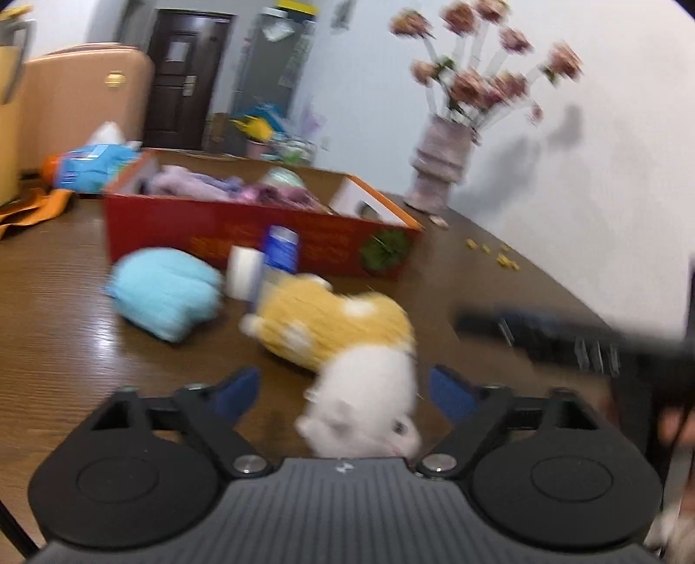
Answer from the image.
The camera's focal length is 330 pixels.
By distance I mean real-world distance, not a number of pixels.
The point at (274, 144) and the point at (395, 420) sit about 232.9 centimetres from each other.
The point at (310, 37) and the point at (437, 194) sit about 270.8 centimetres from each other.
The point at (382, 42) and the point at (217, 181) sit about 152.2 centimetres from each other.
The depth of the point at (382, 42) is 133.4 centimetres.
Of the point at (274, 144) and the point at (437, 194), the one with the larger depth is the point at (274, 144).
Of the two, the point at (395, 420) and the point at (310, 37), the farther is the point at (310, 37).
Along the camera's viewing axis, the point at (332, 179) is 51.3 centimetres out.
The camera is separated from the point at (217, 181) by 40.5 centimetres.
